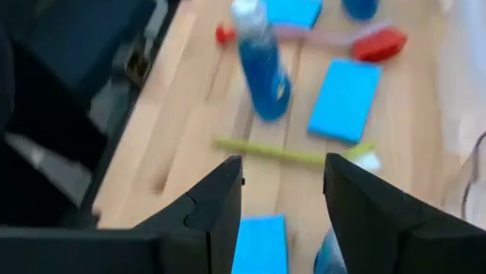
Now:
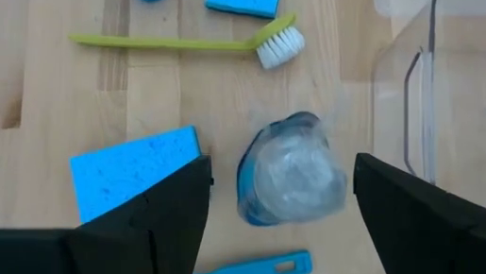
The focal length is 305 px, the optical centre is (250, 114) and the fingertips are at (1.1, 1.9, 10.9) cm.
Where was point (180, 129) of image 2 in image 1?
[274, 216]
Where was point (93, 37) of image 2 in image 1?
[225, 140]
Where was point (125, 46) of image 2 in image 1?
[243, 150]
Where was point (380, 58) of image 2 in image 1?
[448, 187]
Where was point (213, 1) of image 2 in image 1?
[313, 126]
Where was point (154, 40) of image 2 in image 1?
[265, 148]
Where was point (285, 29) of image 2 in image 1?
[366, 154]
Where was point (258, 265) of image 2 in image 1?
out of view
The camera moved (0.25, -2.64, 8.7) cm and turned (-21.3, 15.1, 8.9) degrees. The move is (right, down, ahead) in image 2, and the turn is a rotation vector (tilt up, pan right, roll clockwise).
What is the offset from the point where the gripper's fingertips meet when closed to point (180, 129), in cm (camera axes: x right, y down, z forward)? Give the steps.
In image 1: (274, 216)
Lens distortion: small
Without the rotation = (274, 216) rotated by (21.3, -15.1, -8.9) degrees = (199, 101)
Parallax in y = 101 - 129 = -28 px
Pixels from centre = 101 - 114 = -13 px
Depth = (focal length * move down - pixels from centre * move ahead) / parallax = (305 * (-2.64) - (-13) * 8.7) / (-28) = (-805.2 - (-113.1)) / (-28) = -692.1 / (-28) = 24.7 cm
Right of the camera = (x - centre x) * depth / focal length = (180 - 250) * 24.7 / 305 = -5.7 cm
Down from the camera = (y - centre y) * depth / focal length = (129 - 114) * 24.7 / 305 = 1.2 cm
Offset = (right, down, depth) - fingertips = (-5.7, 1.2, 24.7) - (1.1, 1.9, 10.9) = (-6.8, -0.7, 13.8) cm
Between the fingers? no
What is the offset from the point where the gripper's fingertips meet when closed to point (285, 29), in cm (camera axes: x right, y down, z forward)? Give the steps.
In image 1: (366, 154)
Lens distortion: small
Without the rotation = (366, 154) rotated by (21.3, -15.1, -8.9) degrees = (278, 28)
Parallax in x = 278 - 285 = -7 px, too small to triangulate
Estimated depth: about 23.8 cm
Right of the camera = (x - centre x) * depth / focal length = (285 - 250) * 23.8 / 305 = 2.7 cm
Down from the camera = (y - centre y) * depth / focal length = (29 - 114) * 23.8 / 305 = -6.6 cm
Offset = (right, down, depth) - fingertips = (2.7, -6.6, 23.8) - (1.1, 1.9, 10.9) = (1.6, -8.5, 12.9) cm
Between the fingers? no
